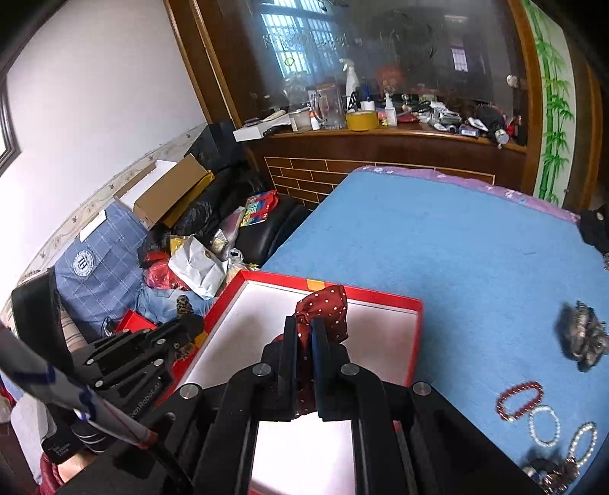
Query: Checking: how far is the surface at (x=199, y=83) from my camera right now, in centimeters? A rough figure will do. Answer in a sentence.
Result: Relative to the camera, the surface at (x=199, y=83) sits at a depth of 92 cm.
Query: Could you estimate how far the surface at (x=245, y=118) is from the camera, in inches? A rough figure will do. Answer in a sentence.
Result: The depth of the surface at (x=245, y=118) is 39 in.
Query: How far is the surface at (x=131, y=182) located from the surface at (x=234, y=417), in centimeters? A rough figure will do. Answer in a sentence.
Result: The segment joining the surface at (x=131, y=182) and the surface at (x=234, y=417) has a length of 140 cm.
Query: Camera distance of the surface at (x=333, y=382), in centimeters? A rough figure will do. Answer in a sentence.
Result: The surface at (x=333, y=382) has a depth from the camera of 7 cm.
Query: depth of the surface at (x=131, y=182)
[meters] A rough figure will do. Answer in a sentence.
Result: The distance between the lens and the surface at (x=131, y=182) is 0.98 m.
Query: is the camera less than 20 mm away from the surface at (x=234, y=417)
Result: no
